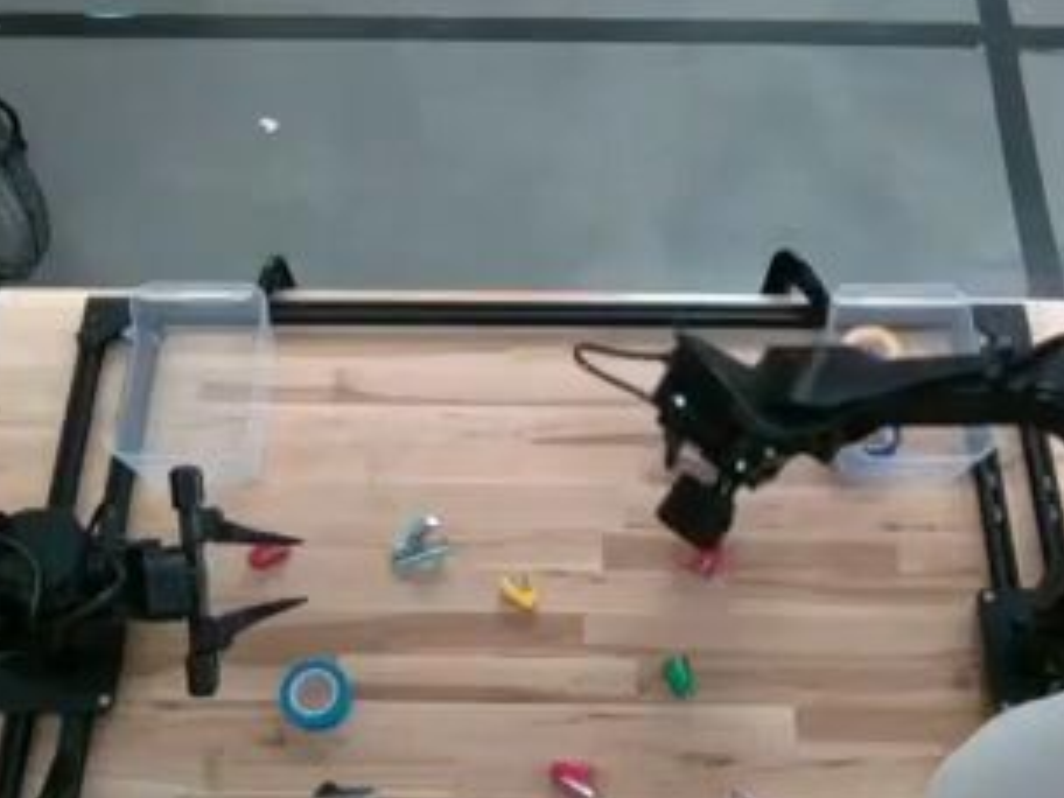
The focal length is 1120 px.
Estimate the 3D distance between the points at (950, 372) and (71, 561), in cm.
62.6
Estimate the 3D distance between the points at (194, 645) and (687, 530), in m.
0.428
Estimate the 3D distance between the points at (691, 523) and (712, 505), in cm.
2.6
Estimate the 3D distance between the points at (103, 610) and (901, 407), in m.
0.616
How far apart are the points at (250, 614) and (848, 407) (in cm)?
49.0
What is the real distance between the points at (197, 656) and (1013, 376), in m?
0.625
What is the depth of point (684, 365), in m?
0.893
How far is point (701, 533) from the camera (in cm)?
98.5
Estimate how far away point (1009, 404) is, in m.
0.733
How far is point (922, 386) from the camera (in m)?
0.776
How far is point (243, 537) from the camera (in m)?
0.892
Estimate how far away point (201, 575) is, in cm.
89.4
